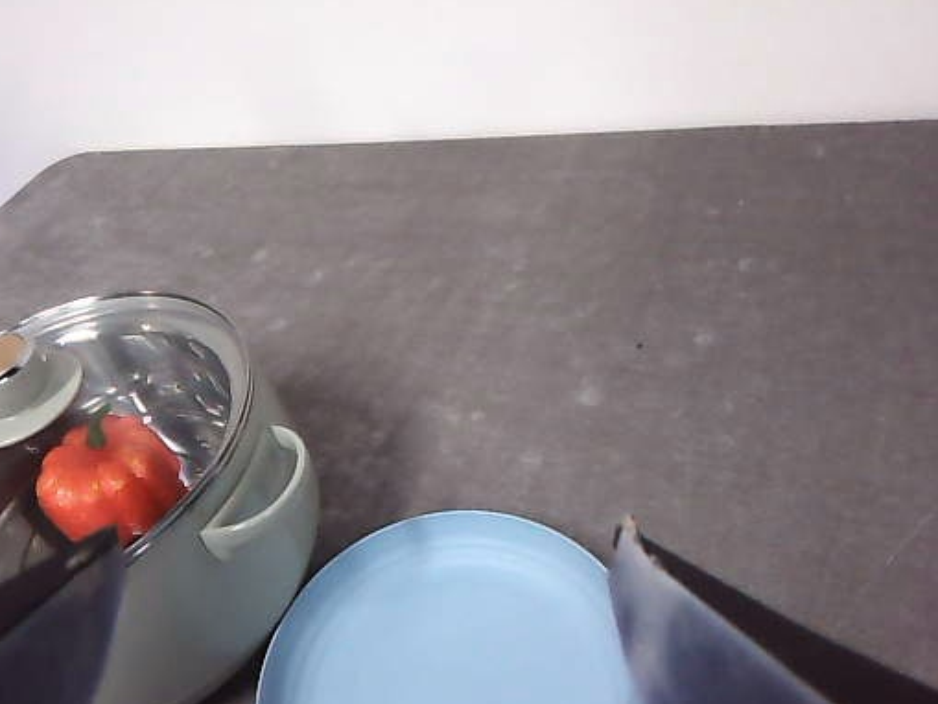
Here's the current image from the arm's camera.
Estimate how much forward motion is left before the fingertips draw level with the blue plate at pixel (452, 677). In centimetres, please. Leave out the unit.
23.3
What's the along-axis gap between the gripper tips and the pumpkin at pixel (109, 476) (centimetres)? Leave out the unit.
30.5
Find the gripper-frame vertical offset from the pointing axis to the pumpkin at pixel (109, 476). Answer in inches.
down: 5.7
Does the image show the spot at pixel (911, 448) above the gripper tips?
yes
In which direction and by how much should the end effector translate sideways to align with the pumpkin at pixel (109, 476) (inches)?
left: 5.7
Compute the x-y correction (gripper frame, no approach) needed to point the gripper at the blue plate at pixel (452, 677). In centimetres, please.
right: 4.4; down: 22.4
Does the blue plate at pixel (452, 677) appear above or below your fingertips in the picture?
below
